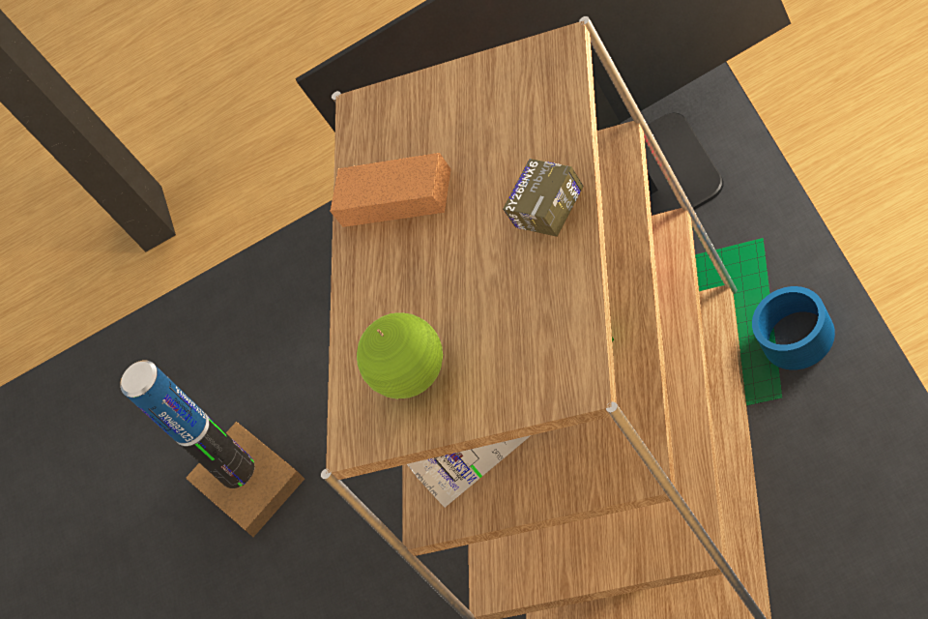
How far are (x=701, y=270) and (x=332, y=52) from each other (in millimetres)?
1629

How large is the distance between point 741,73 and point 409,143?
5.095 feet

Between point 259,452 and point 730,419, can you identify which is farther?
point 259,452

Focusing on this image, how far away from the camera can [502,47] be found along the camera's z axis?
209.3 centimetres

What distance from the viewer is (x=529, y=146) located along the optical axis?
2001 mm

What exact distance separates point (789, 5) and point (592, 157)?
5.561 feet

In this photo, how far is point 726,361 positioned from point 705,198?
265 millimetres

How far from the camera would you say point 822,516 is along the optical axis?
226.7cm

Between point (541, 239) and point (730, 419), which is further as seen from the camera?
point (730, 419)

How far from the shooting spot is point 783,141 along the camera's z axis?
3.377m

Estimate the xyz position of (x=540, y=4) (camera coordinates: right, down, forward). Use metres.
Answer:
(0.093, -0.371, 2.338)

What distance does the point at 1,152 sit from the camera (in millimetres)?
4229

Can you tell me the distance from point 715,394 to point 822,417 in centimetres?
13.7

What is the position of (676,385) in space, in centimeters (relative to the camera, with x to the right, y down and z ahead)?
(24.4, 8.7, 220.8)

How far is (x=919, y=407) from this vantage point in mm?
2291

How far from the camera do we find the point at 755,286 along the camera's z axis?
2.476m

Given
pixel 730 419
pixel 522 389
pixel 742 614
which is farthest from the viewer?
pixel 730 419

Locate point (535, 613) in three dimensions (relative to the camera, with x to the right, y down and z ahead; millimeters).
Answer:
(86, 369, 2335)

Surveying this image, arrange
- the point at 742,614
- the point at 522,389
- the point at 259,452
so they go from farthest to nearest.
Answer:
the point at 259,452, the point at 742,614, the point at 522,389

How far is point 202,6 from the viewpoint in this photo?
4.215 m

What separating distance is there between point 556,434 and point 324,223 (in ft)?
3.007

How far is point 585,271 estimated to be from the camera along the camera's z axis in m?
1.885
